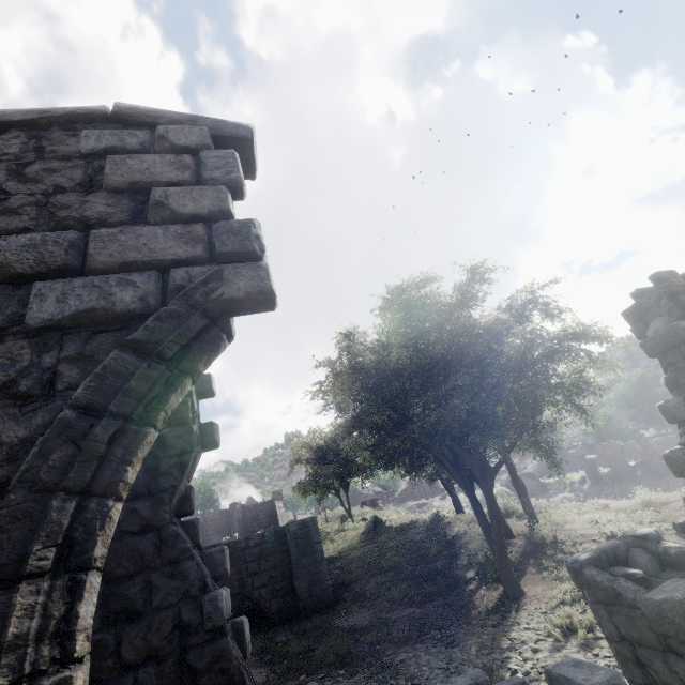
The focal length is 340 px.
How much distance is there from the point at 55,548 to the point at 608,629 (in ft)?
21.6

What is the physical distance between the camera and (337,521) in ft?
119

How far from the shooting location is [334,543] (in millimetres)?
23281

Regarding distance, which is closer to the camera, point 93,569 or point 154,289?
point 93,569

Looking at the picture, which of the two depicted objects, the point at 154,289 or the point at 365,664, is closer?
the point at 154,289

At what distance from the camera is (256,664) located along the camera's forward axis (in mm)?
9570

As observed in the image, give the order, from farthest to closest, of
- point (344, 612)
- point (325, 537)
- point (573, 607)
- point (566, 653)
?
point (325, 537) → point (344, 612) → point (573, 607) → point (566, 653)

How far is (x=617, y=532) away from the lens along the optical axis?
11.7 metres

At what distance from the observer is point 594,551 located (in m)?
5.09

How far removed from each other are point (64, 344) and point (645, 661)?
7.01m

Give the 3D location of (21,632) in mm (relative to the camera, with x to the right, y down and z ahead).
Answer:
(-1183, 1068, 1264)

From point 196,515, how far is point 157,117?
43823 mm

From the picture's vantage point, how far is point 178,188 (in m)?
2.58

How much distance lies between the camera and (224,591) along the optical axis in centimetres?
403

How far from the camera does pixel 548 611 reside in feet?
26.0

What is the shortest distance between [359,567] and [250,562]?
5376 millimetres

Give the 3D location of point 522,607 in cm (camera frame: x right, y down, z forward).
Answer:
(467, 686, 888)

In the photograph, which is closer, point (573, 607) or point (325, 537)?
point (573, 607)

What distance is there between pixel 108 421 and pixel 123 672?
144 inches

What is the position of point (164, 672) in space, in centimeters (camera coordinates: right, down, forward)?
(-183, 339, 352)

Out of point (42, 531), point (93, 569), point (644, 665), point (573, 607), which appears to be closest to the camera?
point (42, 531)

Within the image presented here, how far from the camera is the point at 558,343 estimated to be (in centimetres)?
798

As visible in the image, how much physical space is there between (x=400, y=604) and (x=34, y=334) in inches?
514
